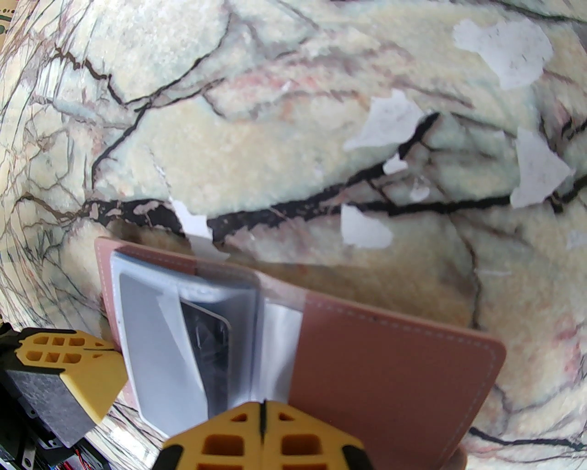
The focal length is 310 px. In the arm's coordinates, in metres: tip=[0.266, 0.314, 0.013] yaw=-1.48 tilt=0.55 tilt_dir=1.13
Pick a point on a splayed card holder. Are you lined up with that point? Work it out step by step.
Splayed card holder: at (233, 335)
Where the gripper would land: (276, 385)
Gap right in the picture ≈ -0.013 m
Gap up in the picture ≈ 0.018 m
Picture right, in the arm's axes = (cos(yaw), sin(yaw)) = (cos(-1.48), sin(-1.48)) = (0.091, -0.996)
Picture up, in the arm's axes = (-sin(yaw), cos(yaw)) = (0.996, 0.091)
Move = gap right · picture right + gap up · picture up = -0.013 · (0.091, -0.996) + 0.018 · (0.996, 0.091) = (0.017, 0.015) m
Goal = tip + move = (0.266, 0.314) + (0.017, 0.015) = (0.283, 0.329) m
Distance to move = √(0.017² + 0.015²) = 0.023 m
Lined up (within 0.02 m)? 0.023 ≥ 0.02, so no
